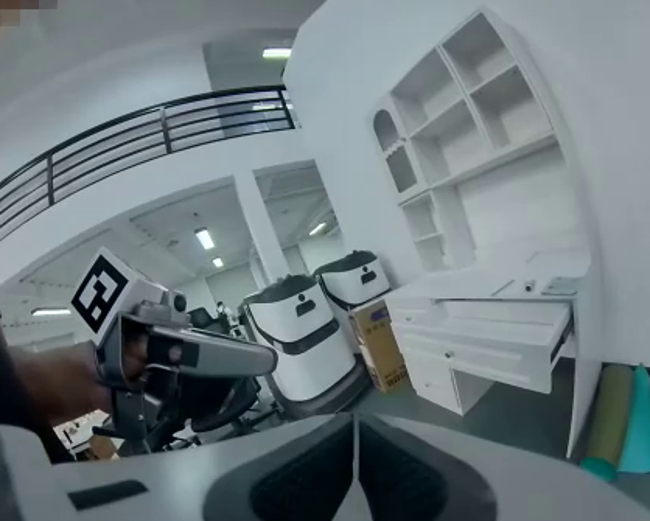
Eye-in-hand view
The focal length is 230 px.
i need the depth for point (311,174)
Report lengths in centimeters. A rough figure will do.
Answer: 358 centimeters
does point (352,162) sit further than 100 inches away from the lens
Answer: no
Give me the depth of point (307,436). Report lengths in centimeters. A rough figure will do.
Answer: 7 centimeters
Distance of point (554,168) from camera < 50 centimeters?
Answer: no
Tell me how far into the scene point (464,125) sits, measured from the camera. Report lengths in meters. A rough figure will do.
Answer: 1.13 meters
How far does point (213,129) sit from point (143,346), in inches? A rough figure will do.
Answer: 128 inches
